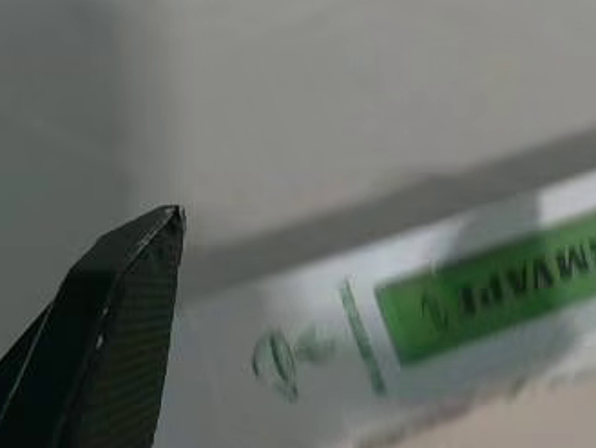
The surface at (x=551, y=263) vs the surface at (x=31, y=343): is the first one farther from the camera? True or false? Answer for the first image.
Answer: true
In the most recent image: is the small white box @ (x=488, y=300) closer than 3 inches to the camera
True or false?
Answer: false
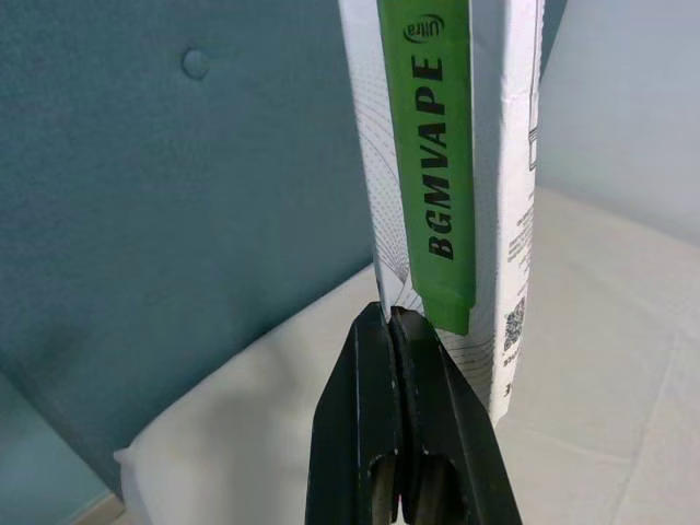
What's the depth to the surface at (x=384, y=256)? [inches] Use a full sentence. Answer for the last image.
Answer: The camera sees the surface at (x=384, y=256) at a depth of 4.2 inches.
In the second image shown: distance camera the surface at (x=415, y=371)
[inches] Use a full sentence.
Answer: In camera coordinates, the surface at (x=415, y=371) has a depth of 3.3 inches.
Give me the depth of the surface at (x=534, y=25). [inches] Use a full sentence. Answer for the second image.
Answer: The range from the camera to the surface at (x=534, y=25) is 2.7 inches.
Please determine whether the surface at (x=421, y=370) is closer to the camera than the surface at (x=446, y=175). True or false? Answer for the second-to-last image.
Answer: true
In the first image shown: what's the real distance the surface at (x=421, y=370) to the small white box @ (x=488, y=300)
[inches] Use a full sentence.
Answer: The real-world distance between the surface at (x=421, y=370) and the small white box @ (x=488, y=300) is approximately 0.7 inches.
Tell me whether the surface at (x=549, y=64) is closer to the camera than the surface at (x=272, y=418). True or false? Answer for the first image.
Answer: false
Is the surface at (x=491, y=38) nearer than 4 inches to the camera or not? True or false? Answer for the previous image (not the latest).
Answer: false
